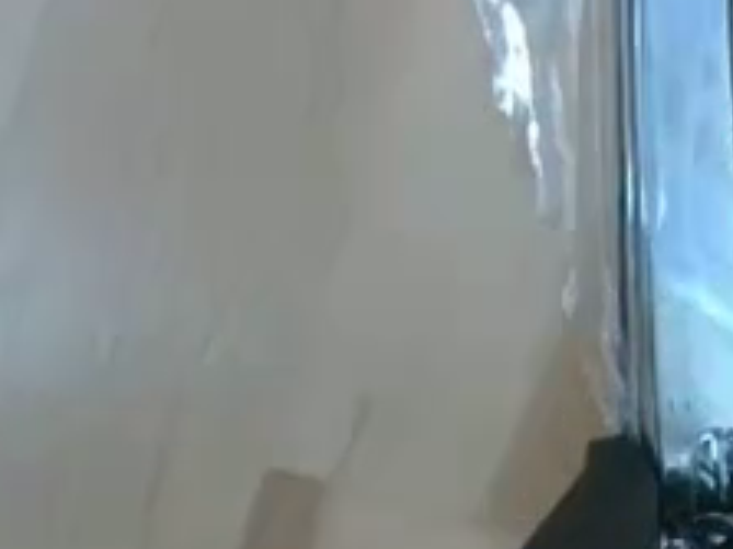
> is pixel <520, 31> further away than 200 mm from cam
No
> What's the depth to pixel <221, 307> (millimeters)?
143 mm
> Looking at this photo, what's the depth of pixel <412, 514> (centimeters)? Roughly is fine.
14 cm
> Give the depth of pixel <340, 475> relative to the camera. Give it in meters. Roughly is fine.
0.14 m
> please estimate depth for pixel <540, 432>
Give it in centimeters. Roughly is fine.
14 cm
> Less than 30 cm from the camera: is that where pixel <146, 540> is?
Yes
